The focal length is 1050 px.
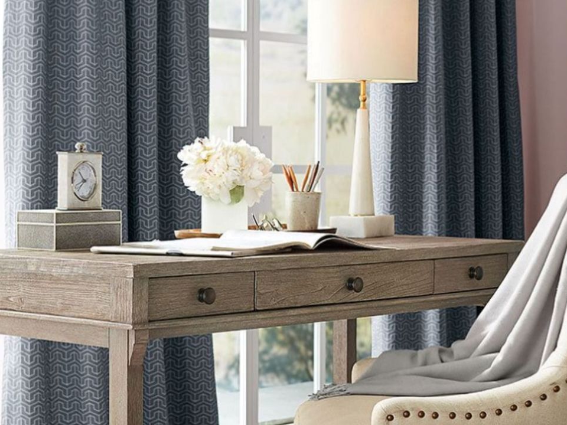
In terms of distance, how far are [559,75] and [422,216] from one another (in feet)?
2.57

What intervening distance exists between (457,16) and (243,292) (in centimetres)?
169

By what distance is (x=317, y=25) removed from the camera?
104 inches

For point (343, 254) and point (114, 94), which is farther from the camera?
point (114, 94)

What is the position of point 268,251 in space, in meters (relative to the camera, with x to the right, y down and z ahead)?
(-0.03, 0.08, 2.10)

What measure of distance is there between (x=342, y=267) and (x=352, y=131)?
1316mm

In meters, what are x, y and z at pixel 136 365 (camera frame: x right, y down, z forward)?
(-0.26, 0.27, 1.88)

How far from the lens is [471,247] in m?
2.52

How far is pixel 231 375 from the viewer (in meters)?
3.25

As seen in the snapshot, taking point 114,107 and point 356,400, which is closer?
point 356,400

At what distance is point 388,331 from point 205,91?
0.99 metres

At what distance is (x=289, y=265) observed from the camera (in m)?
2.10

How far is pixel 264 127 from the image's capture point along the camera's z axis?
2.95 m

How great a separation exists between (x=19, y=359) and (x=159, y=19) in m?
0.94

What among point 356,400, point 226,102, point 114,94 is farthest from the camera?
point 226,102

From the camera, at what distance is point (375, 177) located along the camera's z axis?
10.8ft

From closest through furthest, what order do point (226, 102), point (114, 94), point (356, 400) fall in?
point (356, 400)
point (114, 94)
point (226, 102)

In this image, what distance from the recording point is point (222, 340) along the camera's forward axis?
3.24 m

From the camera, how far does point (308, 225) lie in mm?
2529

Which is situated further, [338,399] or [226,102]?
[226,102]

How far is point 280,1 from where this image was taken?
3.27 meters

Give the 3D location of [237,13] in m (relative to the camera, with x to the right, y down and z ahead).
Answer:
(-0.14, -0.60, 3.18)

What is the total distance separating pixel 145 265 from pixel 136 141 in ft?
2.90
